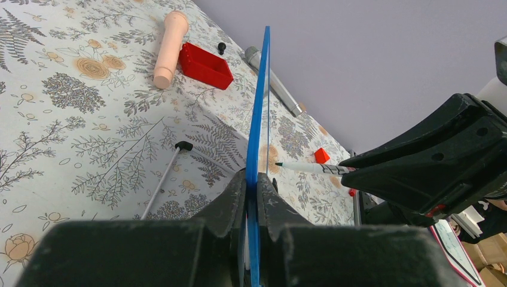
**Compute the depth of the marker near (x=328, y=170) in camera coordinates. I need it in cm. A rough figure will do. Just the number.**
24

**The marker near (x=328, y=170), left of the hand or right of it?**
right

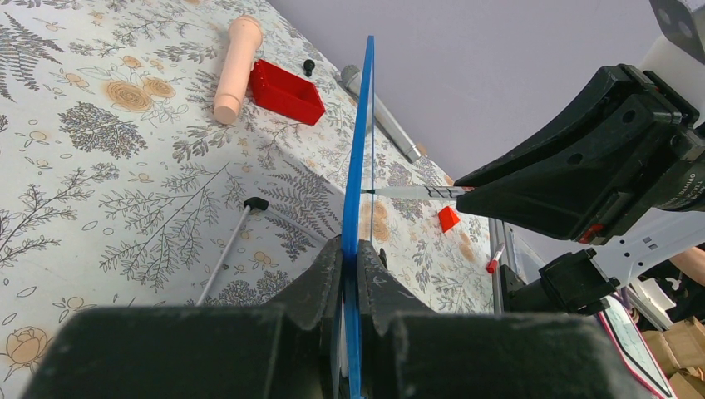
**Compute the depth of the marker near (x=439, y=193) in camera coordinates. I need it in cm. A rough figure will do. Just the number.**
25

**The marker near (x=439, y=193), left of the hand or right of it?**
right

